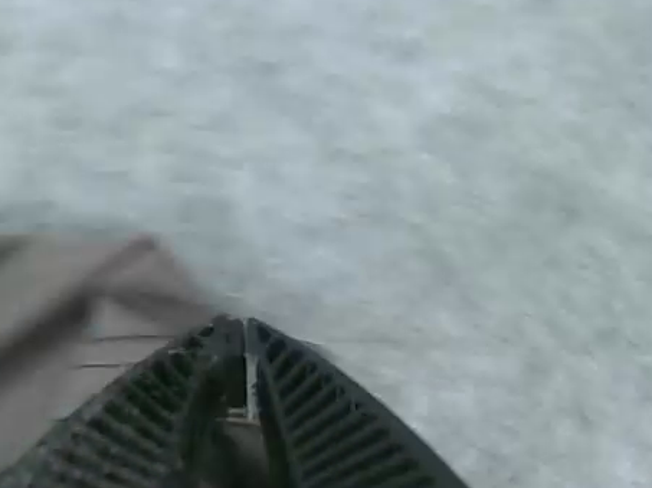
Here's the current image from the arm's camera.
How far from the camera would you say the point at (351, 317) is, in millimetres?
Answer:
205 millimetres
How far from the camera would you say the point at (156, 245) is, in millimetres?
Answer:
184 millimetres
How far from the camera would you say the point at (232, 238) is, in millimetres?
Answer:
193 millimetres
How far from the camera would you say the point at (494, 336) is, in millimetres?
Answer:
218 millimetres
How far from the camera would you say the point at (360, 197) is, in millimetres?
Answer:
203 millimetres
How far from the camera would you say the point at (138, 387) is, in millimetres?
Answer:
105 millimetres
